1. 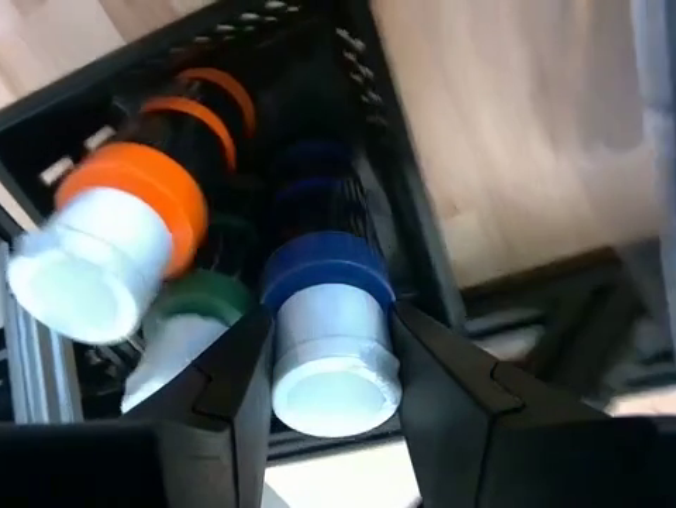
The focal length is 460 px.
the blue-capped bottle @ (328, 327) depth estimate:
0.09 metres.
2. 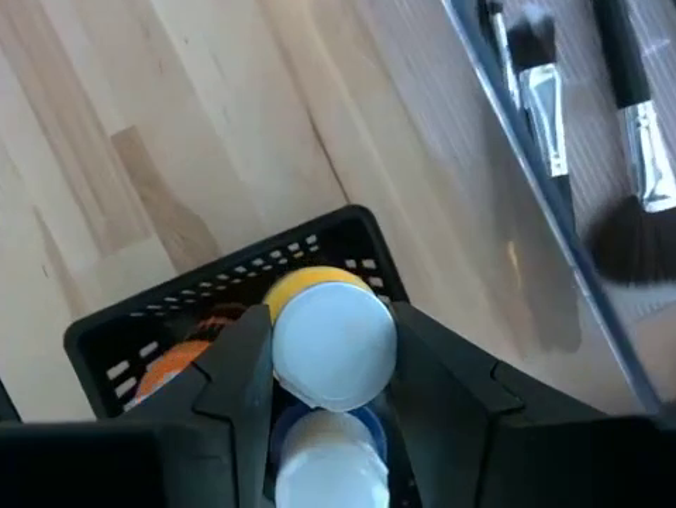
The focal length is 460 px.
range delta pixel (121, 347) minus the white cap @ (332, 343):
0.07 metres.
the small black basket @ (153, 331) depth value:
0.19 metres.
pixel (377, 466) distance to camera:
0.11 metres.
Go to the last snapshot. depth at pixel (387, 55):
0.20 metres.
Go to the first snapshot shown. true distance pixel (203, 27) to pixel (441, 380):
0.09 metres.
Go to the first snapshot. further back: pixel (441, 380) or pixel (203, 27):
Pixel (203, 27).
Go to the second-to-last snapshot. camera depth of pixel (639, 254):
0.20 metres.
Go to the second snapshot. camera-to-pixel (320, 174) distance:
0.20 metres.
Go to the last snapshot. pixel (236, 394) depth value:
0.07 metres.
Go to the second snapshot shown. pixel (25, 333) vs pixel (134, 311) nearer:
Pixel (134, 311).
